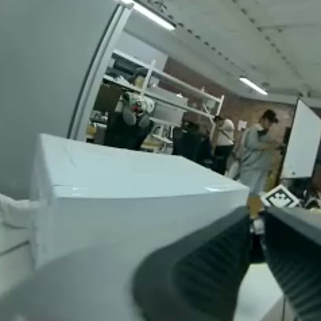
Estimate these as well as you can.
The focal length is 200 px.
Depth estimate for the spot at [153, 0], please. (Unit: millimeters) The spot at [153, 0] sits about 2649 millimeters away.
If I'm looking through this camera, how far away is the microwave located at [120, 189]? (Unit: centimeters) 34 centimeters or so.
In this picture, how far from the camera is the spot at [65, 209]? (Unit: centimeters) The depth is 28 centimeters.
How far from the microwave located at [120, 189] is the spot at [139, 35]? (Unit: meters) Roughly 3.91 meters.
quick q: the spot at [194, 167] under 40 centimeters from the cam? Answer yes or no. No
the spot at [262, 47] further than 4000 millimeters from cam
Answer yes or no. No
